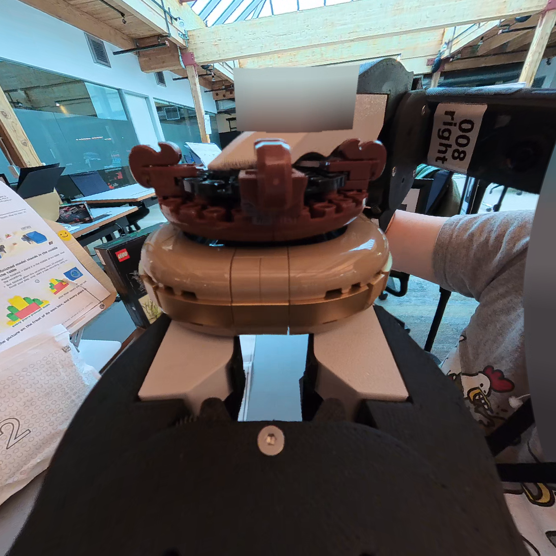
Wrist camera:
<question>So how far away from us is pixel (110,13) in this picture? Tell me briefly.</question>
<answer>The camera is separated from pixel (110,13) by 4372 mm.</answer>
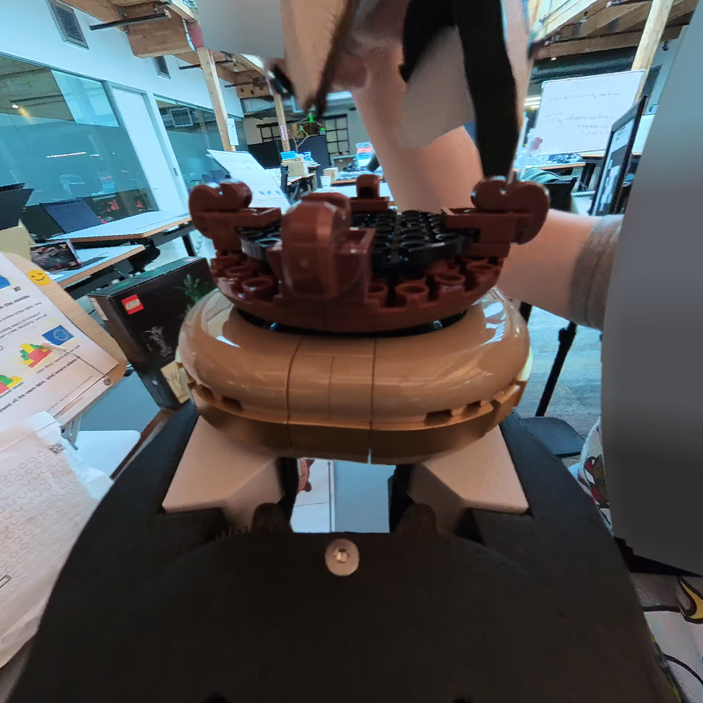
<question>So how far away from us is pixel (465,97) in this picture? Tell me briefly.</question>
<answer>The camera is separated from pixel (465,97) by 123 mm.</answer>
